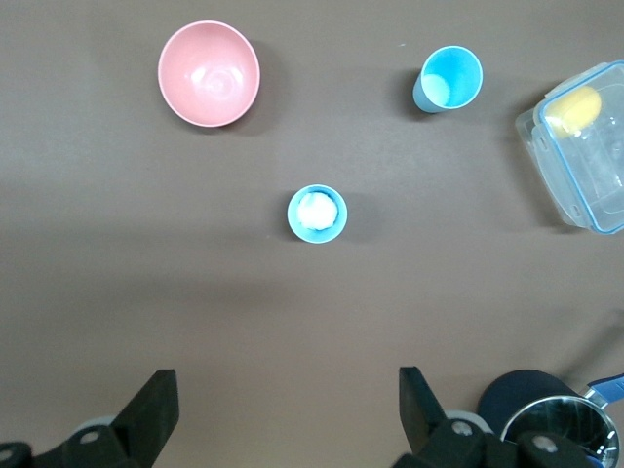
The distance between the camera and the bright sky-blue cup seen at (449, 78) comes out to 52.6 centimetres.
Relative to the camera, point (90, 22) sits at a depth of 53.7 centimetres.
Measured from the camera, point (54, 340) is 60.0 centimetres away.
